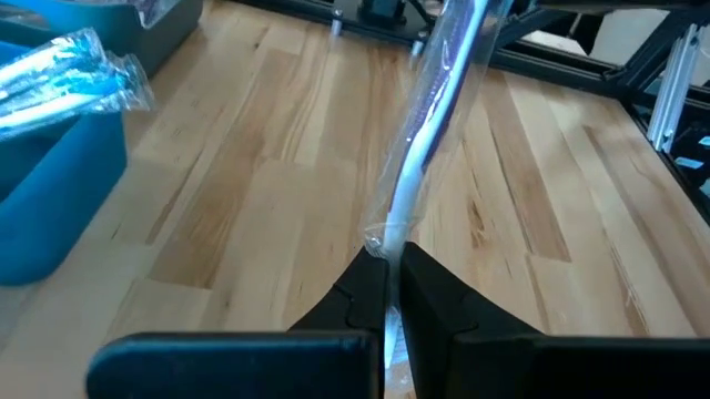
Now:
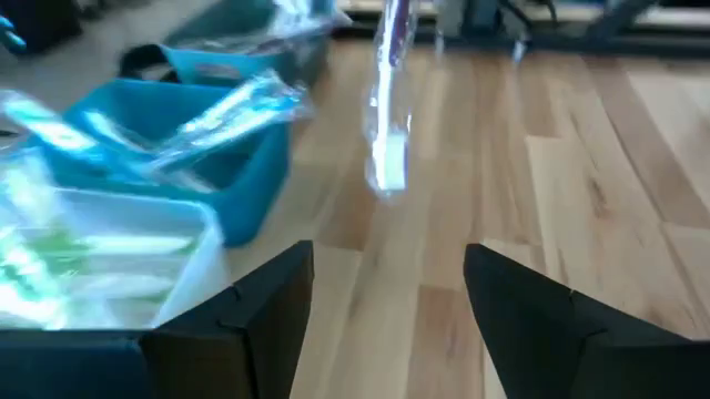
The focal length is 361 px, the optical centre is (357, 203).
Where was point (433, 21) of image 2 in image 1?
[331, 0]
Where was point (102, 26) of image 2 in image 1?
out of view
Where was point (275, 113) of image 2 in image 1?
[86, 98]
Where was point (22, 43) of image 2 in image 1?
out of view
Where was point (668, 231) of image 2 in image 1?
[533, 262]
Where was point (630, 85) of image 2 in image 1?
[512, 103]
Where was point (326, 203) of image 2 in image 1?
[170, 220]
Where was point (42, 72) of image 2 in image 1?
out of view
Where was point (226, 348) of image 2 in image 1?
on the gripper
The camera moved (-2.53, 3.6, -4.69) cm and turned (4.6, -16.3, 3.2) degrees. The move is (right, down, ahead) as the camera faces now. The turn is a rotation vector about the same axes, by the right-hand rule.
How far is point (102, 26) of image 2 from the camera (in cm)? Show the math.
In image 1: out of view, so can't triangulate
Depth by eye ≈ 291.4 cm
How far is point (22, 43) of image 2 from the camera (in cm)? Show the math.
In image 1: out of view, so can't triangulate
Depth by eye ≈ 245.1 cm
